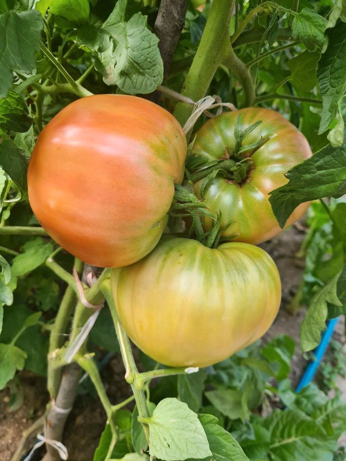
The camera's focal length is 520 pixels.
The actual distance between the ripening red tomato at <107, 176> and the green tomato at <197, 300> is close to 9 cm.
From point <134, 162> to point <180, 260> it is 7 cm.
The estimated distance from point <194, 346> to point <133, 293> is 5 cm.
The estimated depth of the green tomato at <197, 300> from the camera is 29 cm.
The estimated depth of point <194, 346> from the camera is 30 cm.
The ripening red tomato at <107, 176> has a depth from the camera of 27 cm.
